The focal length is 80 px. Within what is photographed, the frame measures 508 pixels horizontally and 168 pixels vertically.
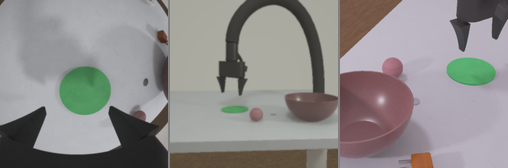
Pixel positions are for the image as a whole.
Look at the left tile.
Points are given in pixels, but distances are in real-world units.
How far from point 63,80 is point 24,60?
101 millimetres

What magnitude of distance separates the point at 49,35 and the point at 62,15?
2.11 inches

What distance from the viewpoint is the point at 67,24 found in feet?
0.381

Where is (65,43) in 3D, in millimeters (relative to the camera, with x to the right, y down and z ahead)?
(-33, -75, 127)

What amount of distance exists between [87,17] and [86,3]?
46 millimetres

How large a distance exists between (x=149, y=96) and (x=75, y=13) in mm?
282

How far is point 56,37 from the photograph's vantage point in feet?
0.400

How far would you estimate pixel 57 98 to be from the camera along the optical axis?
0.504 ft

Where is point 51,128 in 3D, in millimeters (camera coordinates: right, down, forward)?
(-88, 127, 177)

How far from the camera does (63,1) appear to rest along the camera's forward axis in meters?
0.097

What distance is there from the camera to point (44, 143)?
200 mm

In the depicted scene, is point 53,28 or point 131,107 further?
point 131,107

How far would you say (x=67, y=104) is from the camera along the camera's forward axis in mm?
154

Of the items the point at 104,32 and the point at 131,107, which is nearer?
the point at 104,32

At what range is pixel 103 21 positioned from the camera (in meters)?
0.118

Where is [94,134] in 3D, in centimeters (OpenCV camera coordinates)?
(3.4, 14.6, 19.0)

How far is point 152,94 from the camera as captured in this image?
17.1 centimetres

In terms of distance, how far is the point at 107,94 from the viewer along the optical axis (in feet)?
0.504

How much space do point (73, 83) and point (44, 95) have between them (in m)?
0.070

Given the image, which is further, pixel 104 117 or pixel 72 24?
pixel 104 117

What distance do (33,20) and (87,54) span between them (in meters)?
0.149
